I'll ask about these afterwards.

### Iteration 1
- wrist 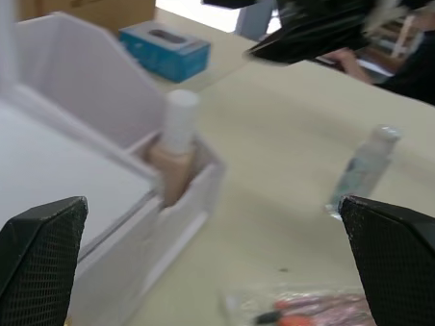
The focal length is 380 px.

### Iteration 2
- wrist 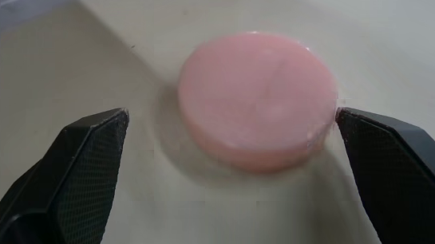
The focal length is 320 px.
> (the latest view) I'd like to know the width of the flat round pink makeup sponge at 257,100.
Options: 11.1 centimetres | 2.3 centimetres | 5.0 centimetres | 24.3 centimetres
5.0 centimetres
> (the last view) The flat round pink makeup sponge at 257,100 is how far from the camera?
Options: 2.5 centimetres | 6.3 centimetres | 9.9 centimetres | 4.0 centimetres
9.9 centimetres
